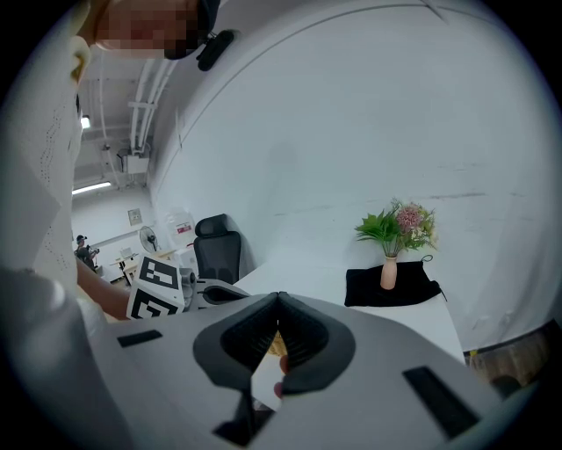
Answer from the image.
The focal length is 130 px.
Camera distance of the point at (x=165, y=239) in centimeters? Leave out the unit.

278.4

Need depth of the point at (x=239, y=166) from the camera. Answer in centimeters. Leave out the unit.

80.9

Looking at this photo, is the point at (x=306, y=109) farther from the camera than the point at (x=258, y=148)?

No.

Work out which of the point at (x=349, y=159) and the point at (x=169, y=212) is closer to the camera.

point at (x=349, y=159)

I want to know how far the point at (x=209, y=178) is from the camera. Answer in centimeters. Leave out the unit.

104.0

